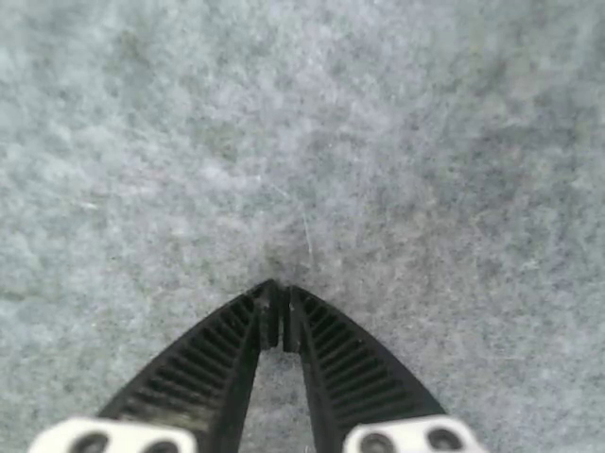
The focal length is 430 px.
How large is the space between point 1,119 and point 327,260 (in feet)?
0.283

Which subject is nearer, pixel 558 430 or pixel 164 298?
pixel 164 298

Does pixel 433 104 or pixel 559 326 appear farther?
pixel 559 326

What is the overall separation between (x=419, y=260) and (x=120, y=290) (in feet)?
0.268

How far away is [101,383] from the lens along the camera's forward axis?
121 millimetres

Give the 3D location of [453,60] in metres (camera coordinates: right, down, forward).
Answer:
(0.035, -0.041, 0.106)

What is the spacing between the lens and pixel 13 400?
120mm

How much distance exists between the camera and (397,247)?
4.63 inches

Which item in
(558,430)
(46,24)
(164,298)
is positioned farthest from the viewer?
(558,430)

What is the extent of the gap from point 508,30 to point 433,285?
0.225 feet

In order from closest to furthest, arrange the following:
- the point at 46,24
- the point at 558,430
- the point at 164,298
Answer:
the point at 46,24 → the point at 164,298 → the point at 558,430

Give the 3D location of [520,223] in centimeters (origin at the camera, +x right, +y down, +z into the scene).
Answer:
(5.8, -0.1, 11.9)

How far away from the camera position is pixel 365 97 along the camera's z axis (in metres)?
0.107

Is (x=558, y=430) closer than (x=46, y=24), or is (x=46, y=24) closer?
(x=46, y=24)

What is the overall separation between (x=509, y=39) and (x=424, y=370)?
3.72 inches

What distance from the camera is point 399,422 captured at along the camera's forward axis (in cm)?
7.7

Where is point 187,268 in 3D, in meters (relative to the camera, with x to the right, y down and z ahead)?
(-0.033, 0.011, 0.114)

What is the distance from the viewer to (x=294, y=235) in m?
0.114

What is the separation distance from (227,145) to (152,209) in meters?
0.025

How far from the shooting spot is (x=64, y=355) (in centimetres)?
11.8

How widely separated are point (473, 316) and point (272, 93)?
85 millimetres

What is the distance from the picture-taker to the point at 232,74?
0.103 metres

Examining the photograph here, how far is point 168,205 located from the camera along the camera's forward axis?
109 mm
